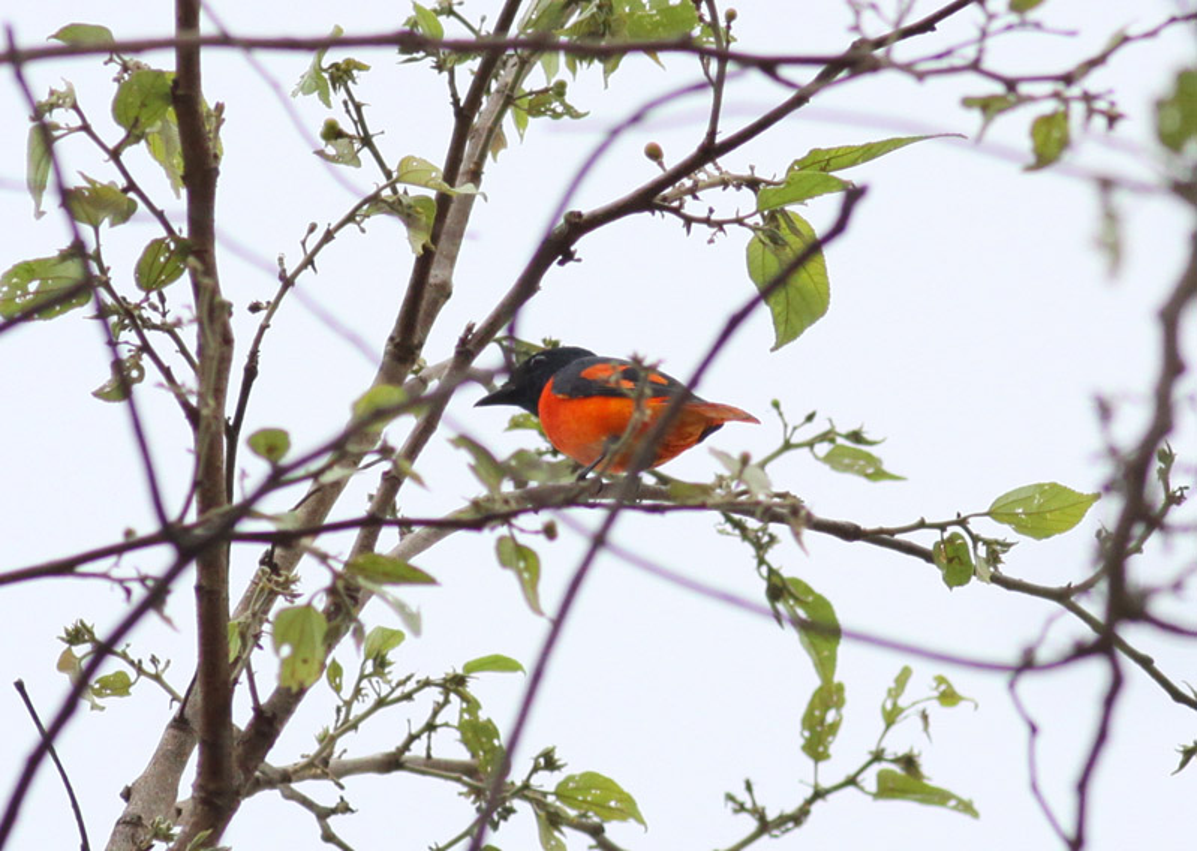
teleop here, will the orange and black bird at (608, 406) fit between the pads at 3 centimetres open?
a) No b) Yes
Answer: a)
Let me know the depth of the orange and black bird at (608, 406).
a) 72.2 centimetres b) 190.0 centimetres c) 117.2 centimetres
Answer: c)
